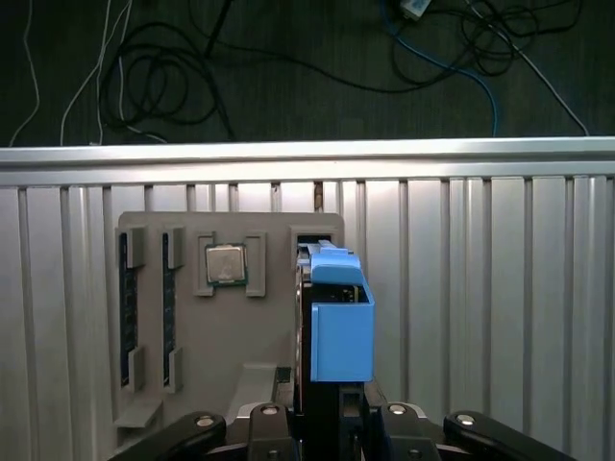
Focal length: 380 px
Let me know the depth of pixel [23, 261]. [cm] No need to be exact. Approx. 36 centimetres
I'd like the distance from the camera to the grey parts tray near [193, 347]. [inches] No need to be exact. Approx. 14 inches
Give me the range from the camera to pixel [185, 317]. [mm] Approx. 352 millimetres
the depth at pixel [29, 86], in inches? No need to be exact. Approx. 47 inches
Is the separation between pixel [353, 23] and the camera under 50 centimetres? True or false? False
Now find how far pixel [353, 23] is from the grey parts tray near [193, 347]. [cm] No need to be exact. Approx. 115 centimetres
